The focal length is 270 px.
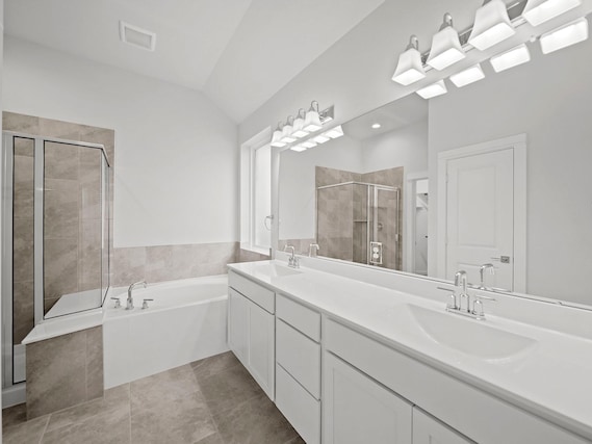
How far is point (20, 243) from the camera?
2.12 meters

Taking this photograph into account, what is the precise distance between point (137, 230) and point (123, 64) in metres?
1.69

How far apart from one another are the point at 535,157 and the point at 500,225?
270 mm

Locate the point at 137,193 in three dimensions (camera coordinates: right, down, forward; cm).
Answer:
(-169, -30, 291)

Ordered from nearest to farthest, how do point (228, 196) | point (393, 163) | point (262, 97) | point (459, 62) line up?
point (459, 62) → point (393, 163) → point (262, 97) → point (228, 196)

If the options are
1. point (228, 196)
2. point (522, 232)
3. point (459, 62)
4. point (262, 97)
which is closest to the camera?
point (522, 232)

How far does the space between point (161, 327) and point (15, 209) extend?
1437 mm

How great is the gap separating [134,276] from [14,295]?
3.00 feet

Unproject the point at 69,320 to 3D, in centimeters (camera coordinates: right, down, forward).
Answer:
(-166, 72, 199)

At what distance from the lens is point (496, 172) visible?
111cm

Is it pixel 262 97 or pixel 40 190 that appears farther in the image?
pixel 262 97

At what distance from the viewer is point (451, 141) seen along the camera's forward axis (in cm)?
129

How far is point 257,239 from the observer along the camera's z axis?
3507 millimetres

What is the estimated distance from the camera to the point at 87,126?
8.67ft

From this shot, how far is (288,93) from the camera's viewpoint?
2556 mm

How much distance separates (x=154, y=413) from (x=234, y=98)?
9.77ft

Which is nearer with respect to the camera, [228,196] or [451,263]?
[451,263]

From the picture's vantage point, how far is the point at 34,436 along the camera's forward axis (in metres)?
1.58

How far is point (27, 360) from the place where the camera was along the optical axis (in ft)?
5.67

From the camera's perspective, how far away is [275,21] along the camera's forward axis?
2061 millimetres

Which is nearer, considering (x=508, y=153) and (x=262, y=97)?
(x=508, y=153)

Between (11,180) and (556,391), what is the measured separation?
3.18m

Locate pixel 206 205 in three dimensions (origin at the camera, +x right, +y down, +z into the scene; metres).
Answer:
(-1.10, -0.20, 3.35)
